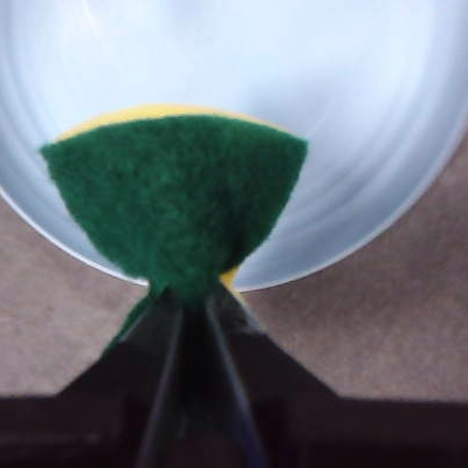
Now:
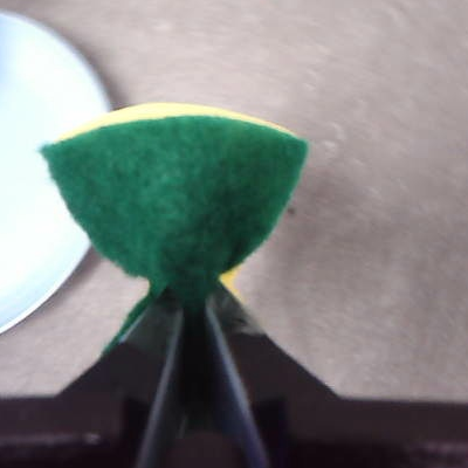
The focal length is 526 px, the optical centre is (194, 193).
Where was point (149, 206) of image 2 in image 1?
moved
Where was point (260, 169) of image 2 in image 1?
moved
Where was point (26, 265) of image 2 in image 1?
hidden
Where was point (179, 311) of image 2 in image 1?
on the gripper
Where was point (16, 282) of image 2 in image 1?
hidden
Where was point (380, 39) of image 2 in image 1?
out of view
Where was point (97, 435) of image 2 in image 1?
on the gripper
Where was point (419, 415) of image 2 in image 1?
on the gripper
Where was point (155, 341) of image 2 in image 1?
on the gripper
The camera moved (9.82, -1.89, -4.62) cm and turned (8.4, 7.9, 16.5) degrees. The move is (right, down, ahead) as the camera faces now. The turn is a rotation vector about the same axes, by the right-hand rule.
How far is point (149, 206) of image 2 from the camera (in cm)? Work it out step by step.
Match in image 1: it moved, so can't triangulate
Depth by eye ≈ 12.5 cm
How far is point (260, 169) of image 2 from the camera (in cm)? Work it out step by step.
Match in image 1: it moved, so can't triangulate
Depth by eye ≈ 13.2 cm
